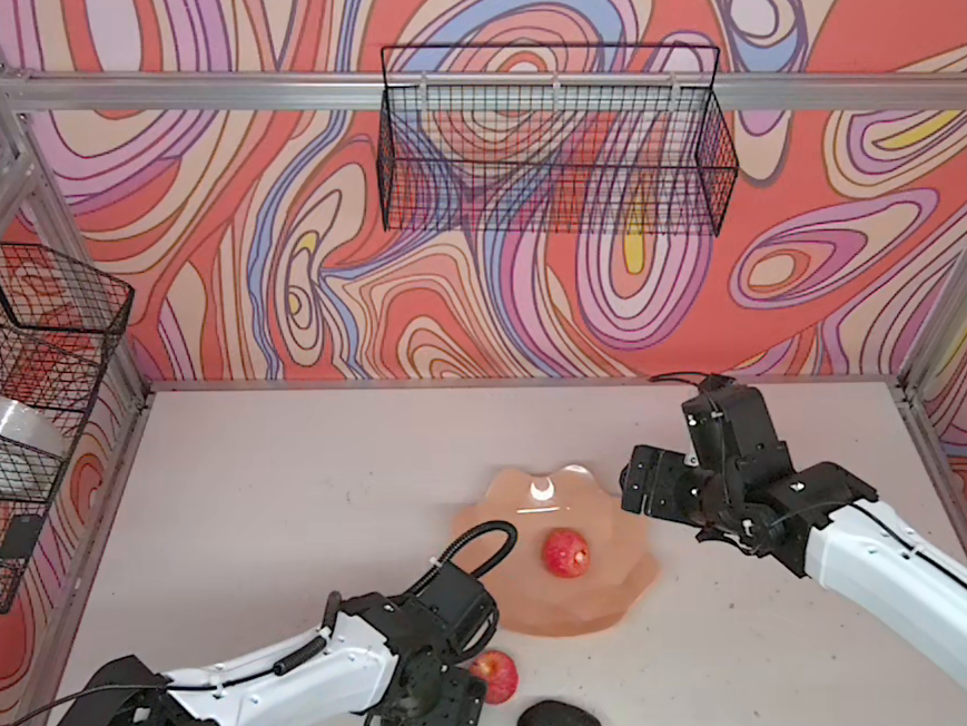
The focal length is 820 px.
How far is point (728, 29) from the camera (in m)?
0.906
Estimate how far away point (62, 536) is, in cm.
106.8
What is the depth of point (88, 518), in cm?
112.9
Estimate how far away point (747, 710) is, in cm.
91.7
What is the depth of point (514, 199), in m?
1.056
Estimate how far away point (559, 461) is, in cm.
107.4
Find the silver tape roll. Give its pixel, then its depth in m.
(31, 424), 0.750 m
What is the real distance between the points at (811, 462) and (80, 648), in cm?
97.6
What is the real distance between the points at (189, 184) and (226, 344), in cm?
25.8
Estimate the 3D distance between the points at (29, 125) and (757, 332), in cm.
98.9
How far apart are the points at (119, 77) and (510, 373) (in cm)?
64.3
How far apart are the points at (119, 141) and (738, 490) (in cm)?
82.4
